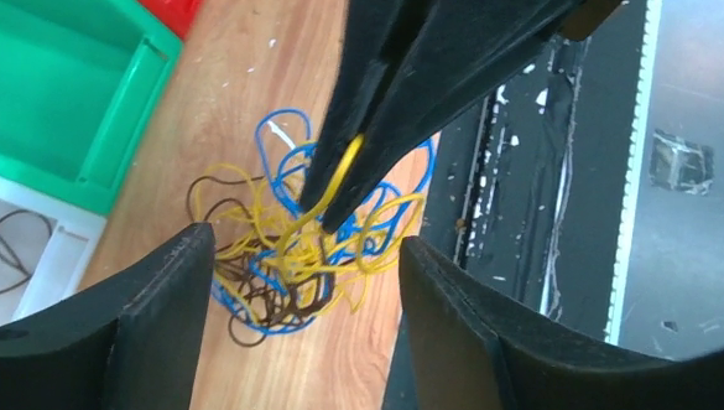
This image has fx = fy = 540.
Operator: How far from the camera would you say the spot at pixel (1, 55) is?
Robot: 12.7 in or so.
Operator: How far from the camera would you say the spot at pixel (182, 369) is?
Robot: 4.5 in or so.
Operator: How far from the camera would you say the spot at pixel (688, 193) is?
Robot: 17.9 in or so.
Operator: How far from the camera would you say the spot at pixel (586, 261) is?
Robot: 16.6 in or so.
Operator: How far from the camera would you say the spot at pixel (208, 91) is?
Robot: 14.2 in or so.
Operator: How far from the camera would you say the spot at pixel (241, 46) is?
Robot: 14.6 in or so.
